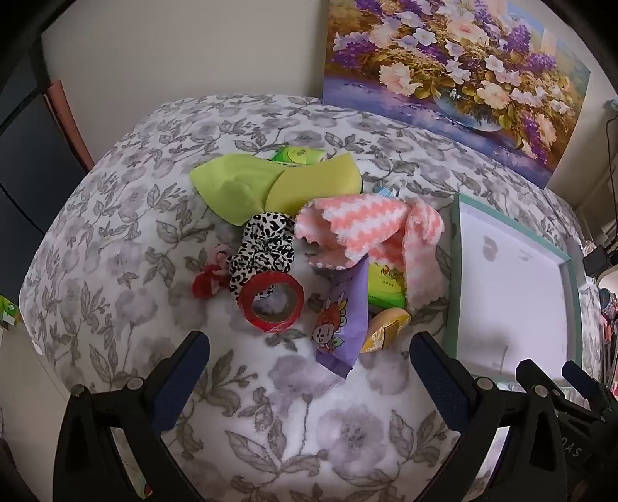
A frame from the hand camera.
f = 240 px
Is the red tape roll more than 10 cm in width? No
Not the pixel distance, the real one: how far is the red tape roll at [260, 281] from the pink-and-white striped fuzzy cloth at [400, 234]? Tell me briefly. approx 12.9 cm
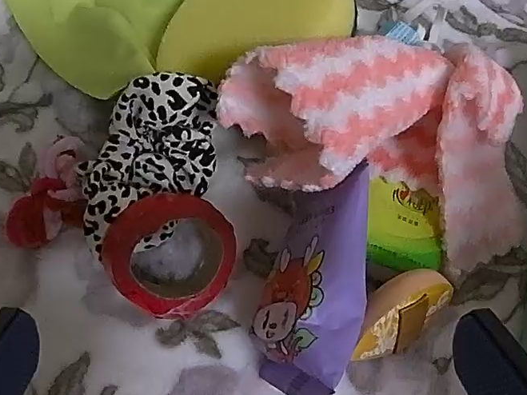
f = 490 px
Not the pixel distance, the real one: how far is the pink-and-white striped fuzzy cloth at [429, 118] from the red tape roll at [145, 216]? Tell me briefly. approx 13.0 cm
